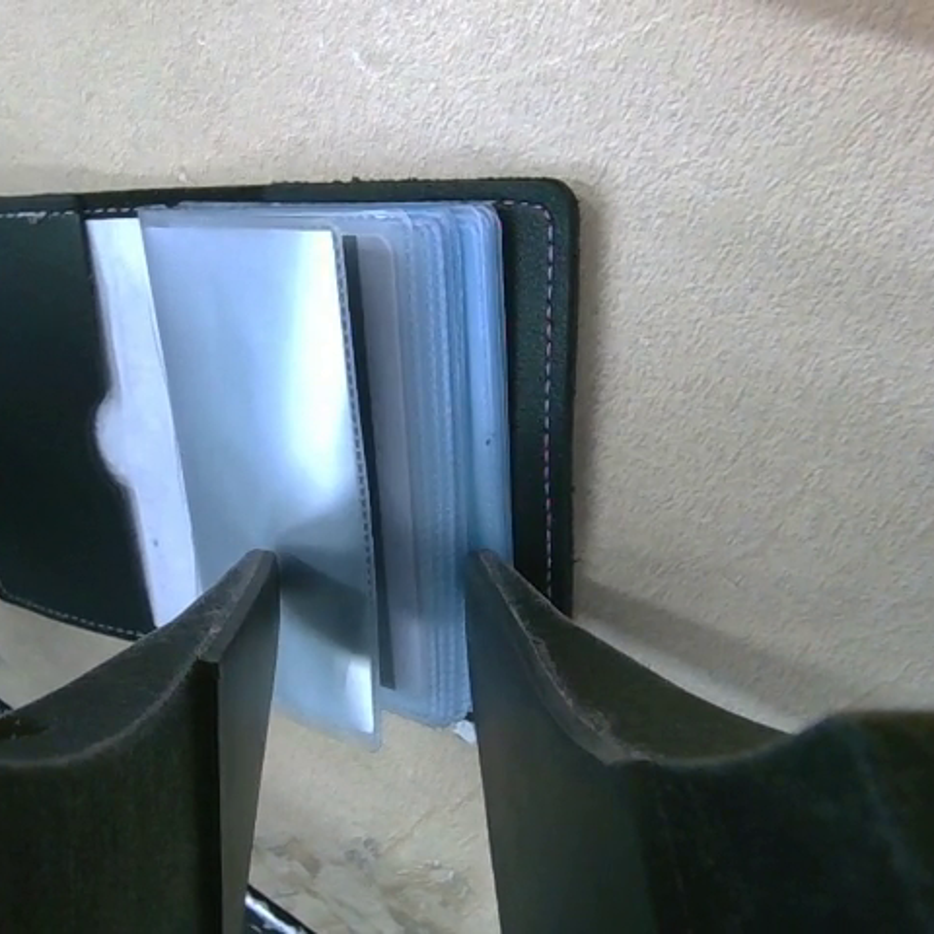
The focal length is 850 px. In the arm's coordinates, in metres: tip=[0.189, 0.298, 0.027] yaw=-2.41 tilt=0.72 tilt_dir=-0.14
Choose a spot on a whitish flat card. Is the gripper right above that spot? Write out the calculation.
Whitish flat card: pixel (123, 446)
Where the gripper would land: (370, 567)
Offset right in the picture ~ -0.067 m
Offset up in the picture ~ 0.009 m
Picture right, in the arm's axes = (cos(yaw), sin(yaw)) = (cos(-2.41), sin(-2.41)) = (-0.744, -0.668)
Picture up, in the arm's axes = (-sin(yaw), cos(yaw)) = (0.668, -0.744)
Move = offset right * picture right + offset up * picture up = -0.067 * (-0.744, -0.668) + 0.009 * (0.668, -0.744) = (0.056, 0.038) m
New position = tip + move = (0.189, 0.298) + (0.056, 0.038) = (0.245, 0.336) m
Distance to move = sqrt(0.056**2 + 0.038**2) = 0.068 m
Lined up (within 0.02 m)? 0.068 >= 0.02, so no
